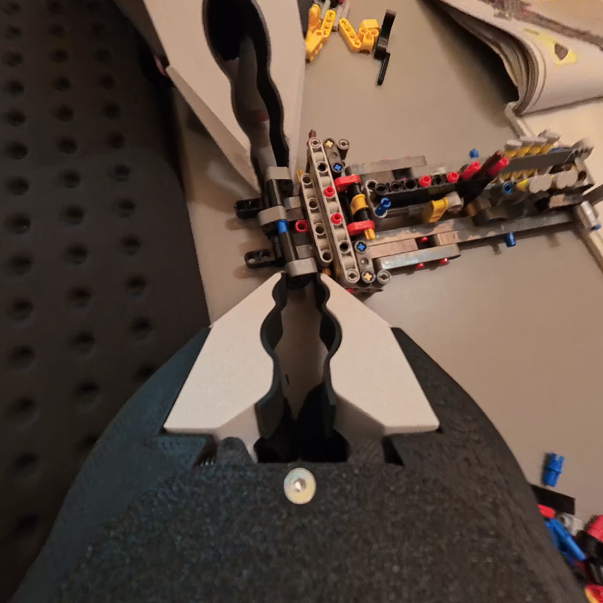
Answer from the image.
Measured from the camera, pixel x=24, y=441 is 10.6 centimetres away.
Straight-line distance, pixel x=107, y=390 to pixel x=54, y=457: 2.9 centimetres.
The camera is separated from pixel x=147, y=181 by 14.2 centimetres.
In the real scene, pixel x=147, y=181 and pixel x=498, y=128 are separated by 25.0 centimetres, point to point.
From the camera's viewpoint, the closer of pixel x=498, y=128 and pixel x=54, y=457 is pixel x=54, y=457.
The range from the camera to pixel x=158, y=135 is 15.5 centimetres.
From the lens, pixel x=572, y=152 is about 15.2 centimetres away.
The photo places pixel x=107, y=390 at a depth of 11.3 centimetres.
